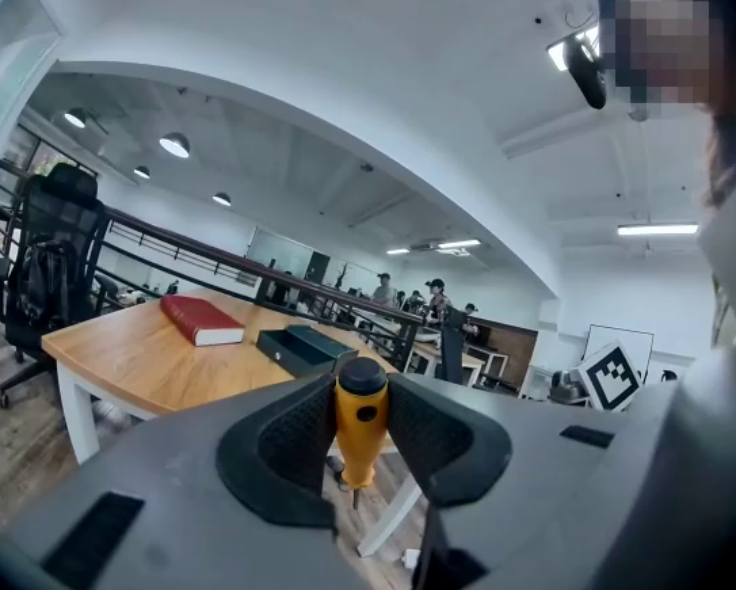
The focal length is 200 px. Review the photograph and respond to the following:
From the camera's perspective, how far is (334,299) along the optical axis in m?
1.468

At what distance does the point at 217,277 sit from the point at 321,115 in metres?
5.332

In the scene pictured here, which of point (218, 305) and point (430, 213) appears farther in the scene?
point (430, 213)

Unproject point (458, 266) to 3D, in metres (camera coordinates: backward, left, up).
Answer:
(-5.844, -2.715, 0.816)

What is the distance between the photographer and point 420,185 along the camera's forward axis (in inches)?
67.50

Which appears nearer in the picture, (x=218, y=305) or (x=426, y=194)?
(x=218, y=305)

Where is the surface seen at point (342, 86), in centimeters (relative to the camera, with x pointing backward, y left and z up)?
(-123.3, 19.8, 177.0)

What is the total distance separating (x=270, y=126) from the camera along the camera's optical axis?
2.810 m

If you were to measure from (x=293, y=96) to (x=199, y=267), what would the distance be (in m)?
5.499

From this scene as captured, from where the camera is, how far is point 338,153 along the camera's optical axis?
3.364 metres

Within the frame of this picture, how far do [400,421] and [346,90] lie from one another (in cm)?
214.6

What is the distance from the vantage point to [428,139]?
5.527 ft

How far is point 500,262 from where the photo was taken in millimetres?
4922

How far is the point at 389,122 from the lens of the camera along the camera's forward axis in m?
1.465

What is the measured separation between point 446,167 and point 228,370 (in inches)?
90.63

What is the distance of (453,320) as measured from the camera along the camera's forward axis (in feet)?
5.024

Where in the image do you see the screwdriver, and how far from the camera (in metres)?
(362, 415), 0.102 metres

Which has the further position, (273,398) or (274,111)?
(274,111)
